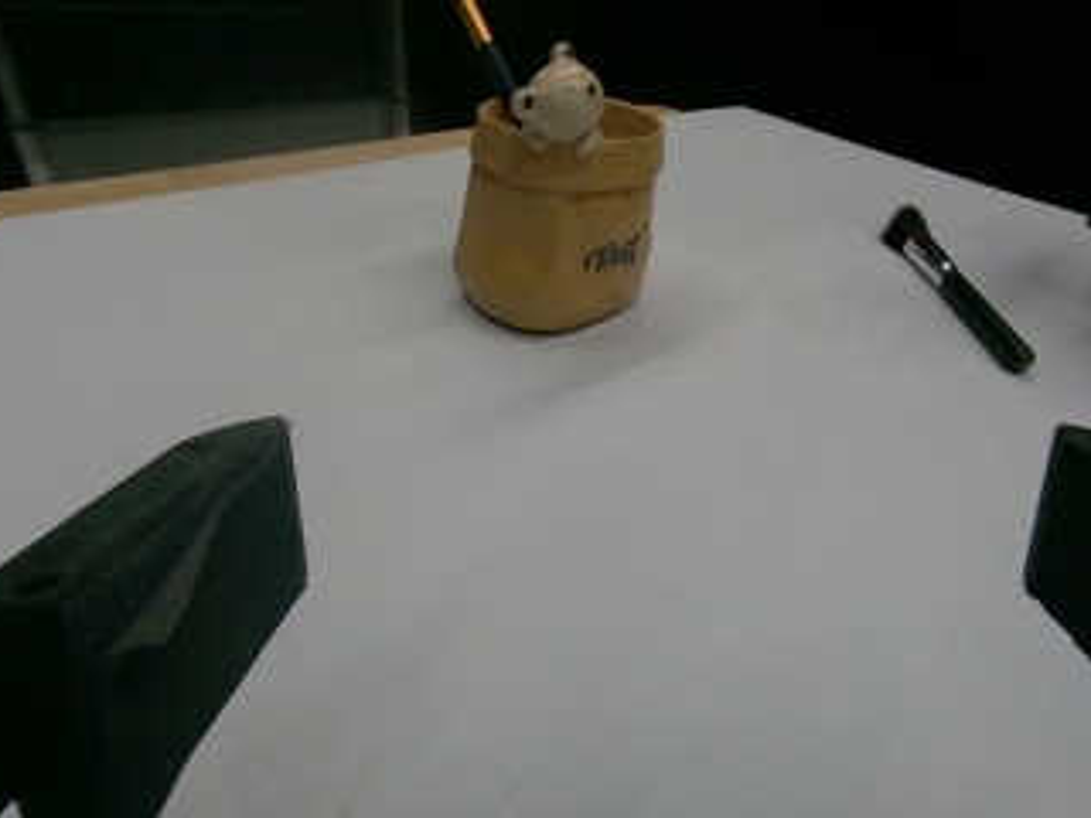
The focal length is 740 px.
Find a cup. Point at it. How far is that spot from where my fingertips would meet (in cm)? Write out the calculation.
Where the fingertips would meet: at (654, 459), depth ≈ 11.4 cm
Cup: at (550, 233), depth ≈ 27.8 cm
Forward = object depth − fingertip depth = 27.8 − 11.4 = 16.4 cm
Right of the fingertips ≈ -2.5 cm
Down from the fingertips ≈ -7.4 cm
Straight-line distance = √(forward² + right² + down²) = √(16.4² + (-2.5)² + (-7.4)²) = 18.2 cm
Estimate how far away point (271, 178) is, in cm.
42.1
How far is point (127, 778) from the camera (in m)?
0.058
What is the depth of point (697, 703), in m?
0.173
